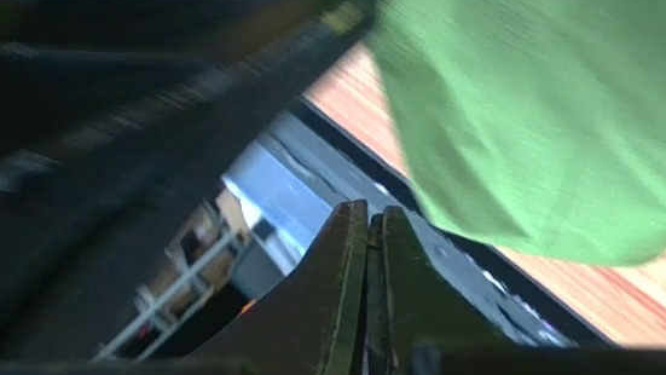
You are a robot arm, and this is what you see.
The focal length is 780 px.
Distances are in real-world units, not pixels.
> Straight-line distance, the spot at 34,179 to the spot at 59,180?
Approximately 5 millimeters.
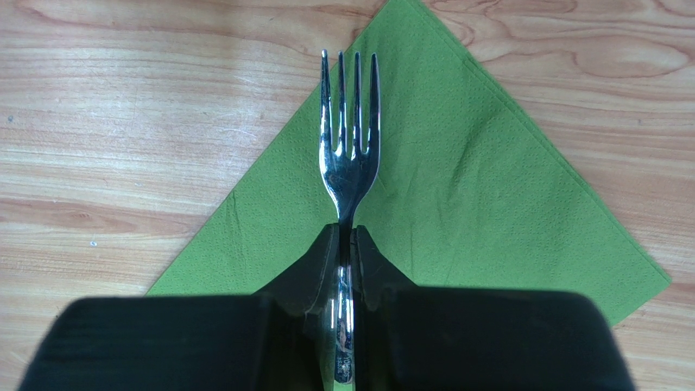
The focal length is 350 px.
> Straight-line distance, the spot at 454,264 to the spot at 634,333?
Approximately 115 millimeters.
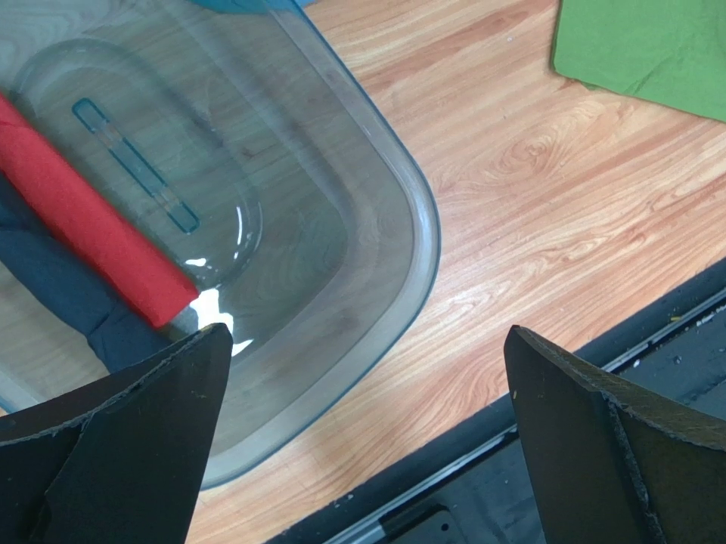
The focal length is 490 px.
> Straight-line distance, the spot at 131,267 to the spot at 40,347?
Approximately 85 millimeters.
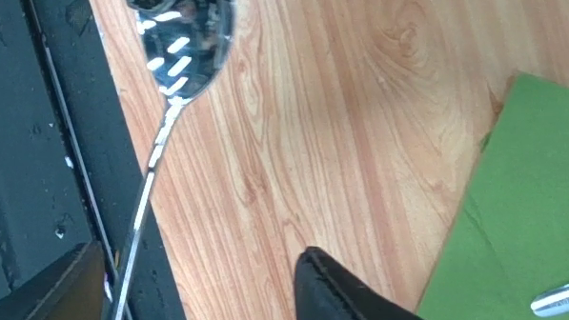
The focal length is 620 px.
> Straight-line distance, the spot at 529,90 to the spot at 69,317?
Approximately 298 millimeters.
